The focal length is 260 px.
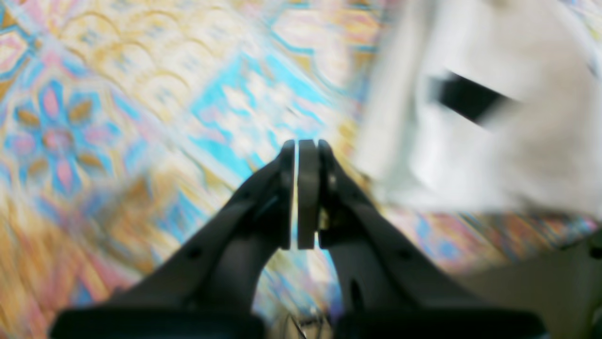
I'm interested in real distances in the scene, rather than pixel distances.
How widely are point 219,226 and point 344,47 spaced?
0.187 m

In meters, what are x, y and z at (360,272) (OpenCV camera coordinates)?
(0.016, 0.029, 0.074)

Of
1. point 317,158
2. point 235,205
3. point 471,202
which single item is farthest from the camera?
point 471,202

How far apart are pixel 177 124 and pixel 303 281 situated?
145mm

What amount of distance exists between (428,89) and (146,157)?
8.96 inches

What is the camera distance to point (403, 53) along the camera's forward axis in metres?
0.219

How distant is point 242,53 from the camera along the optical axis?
0.186m

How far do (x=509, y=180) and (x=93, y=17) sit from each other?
13.78 inches

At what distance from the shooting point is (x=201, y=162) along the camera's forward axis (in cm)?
17.9

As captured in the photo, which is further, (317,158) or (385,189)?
(385,189)

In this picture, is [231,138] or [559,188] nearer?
[231,138]

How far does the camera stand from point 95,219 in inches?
6.40

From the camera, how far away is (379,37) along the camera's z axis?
0.703ft

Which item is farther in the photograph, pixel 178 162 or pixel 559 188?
pixel 559 188

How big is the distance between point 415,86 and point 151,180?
0.716ft

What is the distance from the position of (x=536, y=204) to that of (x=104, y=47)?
1.219ft

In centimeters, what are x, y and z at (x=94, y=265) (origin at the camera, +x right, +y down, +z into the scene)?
(-13.6, 6.0, 16.2)

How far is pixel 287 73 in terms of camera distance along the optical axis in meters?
0.194

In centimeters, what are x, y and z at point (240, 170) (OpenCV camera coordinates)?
(-4.8, -0.1, 18.5)

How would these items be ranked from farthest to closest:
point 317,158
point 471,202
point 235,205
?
1. point 471,202
2. point 317,158
3. point 235,205

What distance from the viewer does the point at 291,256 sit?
0.624 ft

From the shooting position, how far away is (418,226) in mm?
218

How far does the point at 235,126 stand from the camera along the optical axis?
0.185 metres
